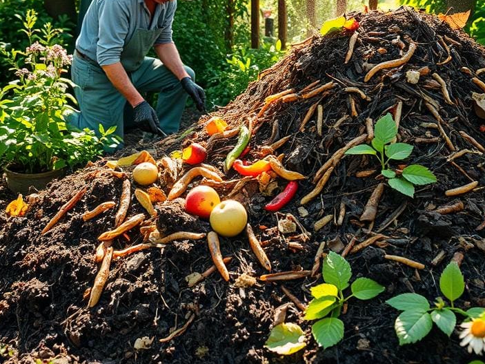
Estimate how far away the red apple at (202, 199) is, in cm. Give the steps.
Opposite edges: (211, 187), (192, 215)
Real span ≈ 12.6 cm
Apparent span = sqrt((211 - 192)^2 + (215 - 187)^2) = 34 px
Focal length ≈ 540 px
Distance = focal length * real span / apparent span = 540 * 12.6 / 34 = 200.1 cm
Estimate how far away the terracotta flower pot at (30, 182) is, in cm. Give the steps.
Opposite edges: (4, 176), (63, 175)
Real span ≈ 34.1 cm
Apparent span = sqrt((63 - 4)^2 + (176 - 175)^2) = 59 px
Distance = focal length * real span / apparent span = 540 * 34.1 / 59 = 312.1 cm
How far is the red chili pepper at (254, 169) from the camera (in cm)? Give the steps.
Opposite edges: (232, 168), (271, 167)
Real span ≈ 15.4 cm
Apparent span = sqrt((271 - 232)^2 + (168 - 167)^2) = 39 px
Distance = focal length * real span / apparent span = 540 * 15.4 / 39 = 213.2 cm
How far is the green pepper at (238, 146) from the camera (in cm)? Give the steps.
Opposite edges: (247, 127), (225, 171)
Real span ≈ 21.3 cm
Apparent span = sqrt((247 - 225)^2 + (171 - 127)^2) = 49 px
Distance = focal length * real span / apparent span = 540 * 21.3 / 49 = 234.7 cm
